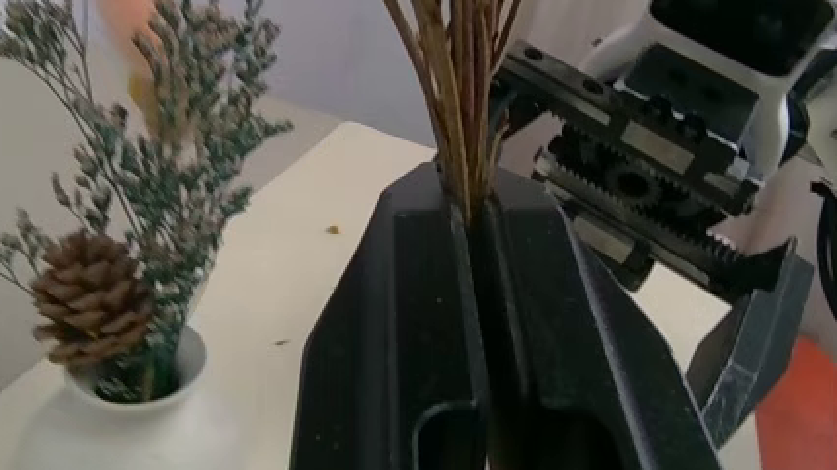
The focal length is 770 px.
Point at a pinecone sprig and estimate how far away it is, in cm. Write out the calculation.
Position in the image: (92, 299)
Edges: (63, 239), (111, 356)
Apparent span = sqrt((111 - 63)^2 + (356 - 239)^2) = 126 px
True span: about 3.9 cm
Depth = focal length * true span / apparent span = 770 * 3.9 / 126 = 23.8 cm
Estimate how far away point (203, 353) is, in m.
0.258
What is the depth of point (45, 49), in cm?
22.0
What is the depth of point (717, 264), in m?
0.200
